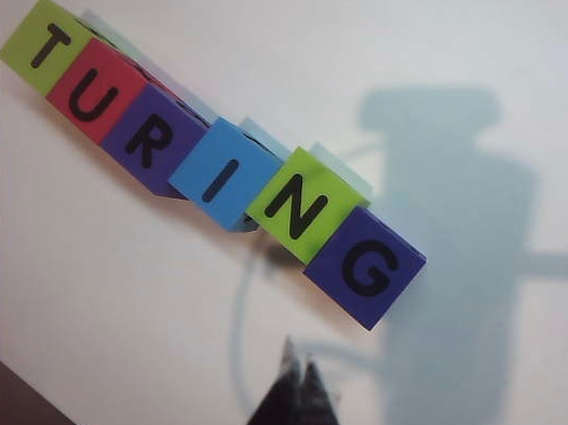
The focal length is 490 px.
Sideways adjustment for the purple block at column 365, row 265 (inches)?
Right: 0.6 inches.
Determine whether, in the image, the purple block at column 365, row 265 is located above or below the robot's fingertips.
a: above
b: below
a: above
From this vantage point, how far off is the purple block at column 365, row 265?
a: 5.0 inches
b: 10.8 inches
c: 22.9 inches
b: 10.8 inches
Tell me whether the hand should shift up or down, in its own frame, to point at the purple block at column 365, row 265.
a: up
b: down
b: down
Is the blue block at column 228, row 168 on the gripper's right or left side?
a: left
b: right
a: left
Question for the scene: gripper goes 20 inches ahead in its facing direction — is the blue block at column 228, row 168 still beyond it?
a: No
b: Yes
a: No
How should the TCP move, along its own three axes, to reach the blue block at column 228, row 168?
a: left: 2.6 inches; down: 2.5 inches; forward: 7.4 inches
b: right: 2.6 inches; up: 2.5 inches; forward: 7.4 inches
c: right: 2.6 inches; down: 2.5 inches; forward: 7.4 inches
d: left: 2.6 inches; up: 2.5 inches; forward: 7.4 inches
a: left: 2.6 inches; down: 2.5 inches; forward: 7.4 inches
